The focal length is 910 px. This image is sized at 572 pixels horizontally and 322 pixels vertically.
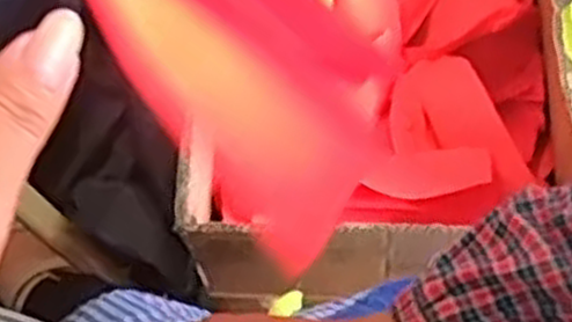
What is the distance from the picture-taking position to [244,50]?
409 millimetres

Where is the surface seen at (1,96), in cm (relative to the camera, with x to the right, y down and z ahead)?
(-7.3, -1.7, 23.7)

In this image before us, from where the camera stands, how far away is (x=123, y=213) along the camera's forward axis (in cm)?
74.1

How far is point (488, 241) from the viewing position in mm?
416

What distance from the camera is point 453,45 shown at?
853 mm

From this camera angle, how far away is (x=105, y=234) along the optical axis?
2.450ft

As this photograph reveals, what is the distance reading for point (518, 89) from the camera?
34.05 inches

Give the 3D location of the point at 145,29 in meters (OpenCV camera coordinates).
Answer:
(-0.058, -0.055, 0.377)

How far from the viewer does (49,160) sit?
712mm

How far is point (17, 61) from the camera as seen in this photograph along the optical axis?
9.57 inches

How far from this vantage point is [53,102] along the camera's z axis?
24.5cm

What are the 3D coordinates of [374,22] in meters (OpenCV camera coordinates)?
(0.083, -0.130, 0.843)
